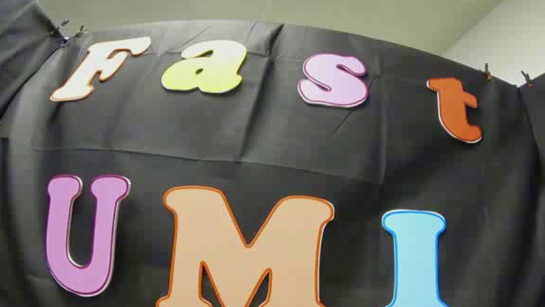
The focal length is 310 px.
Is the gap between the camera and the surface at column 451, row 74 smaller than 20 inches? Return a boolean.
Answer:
false
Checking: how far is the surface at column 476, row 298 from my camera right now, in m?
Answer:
0.518 metres
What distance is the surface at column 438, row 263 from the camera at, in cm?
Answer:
57.3 centimetres
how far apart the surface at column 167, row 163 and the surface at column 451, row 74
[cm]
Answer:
95.5 centimetres
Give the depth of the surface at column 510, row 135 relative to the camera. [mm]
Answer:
806 millimetres
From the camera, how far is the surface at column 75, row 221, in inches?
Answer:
23.4 inches
